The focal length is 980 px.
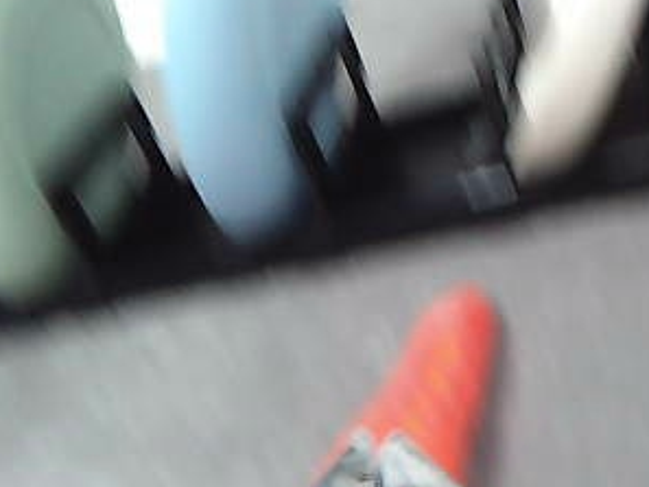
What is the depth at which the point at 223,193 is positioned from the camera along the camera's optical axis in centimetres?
43.2

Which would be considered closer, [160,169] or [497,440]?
[497,440]

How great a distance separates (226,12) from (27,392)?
22.1 cm

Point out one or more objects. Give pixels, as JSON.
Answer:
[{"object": "rack", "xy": [409, 184]}]

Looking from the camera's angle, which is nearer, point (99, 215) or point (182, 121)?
point (182, 121)

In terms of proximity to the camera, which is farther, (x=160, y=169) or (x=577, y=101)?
(x=160, y=169)

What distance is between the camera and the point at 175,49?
1.266 ft

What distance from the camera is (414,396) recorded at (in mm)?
329

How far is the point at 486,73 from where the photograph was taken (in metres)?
0.458

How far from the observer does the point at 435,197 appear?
1.452 feet

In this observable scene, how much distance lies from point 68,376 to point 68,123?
0.432 feet

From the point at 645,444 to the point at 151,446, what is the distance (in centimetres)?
20.5

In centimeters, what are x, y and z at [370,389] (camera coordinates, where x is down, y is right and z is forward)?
(5.7, 1.8, 38.3)

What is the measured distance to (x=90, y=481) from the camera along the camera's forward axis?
0.408m

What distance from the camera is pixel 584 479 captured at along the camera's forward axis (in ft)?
0.991

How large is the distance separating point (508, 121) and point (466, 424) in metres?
0.167

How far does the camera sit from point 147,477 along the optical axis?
396 mm

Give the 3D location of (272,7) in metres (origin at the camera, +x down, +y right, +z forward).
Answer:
(-0.101, -0.022, 0.429)
